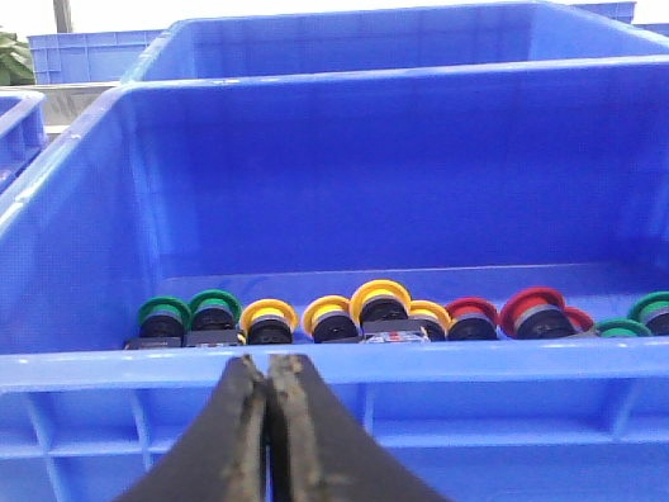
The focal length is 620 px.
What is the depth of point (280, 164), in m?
0.463
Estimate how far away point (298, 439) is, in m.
0.086
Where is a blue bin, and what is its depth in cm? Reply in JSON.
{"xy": [267, 46], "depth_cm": 71.9}
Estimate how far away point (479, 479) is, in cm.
18.6
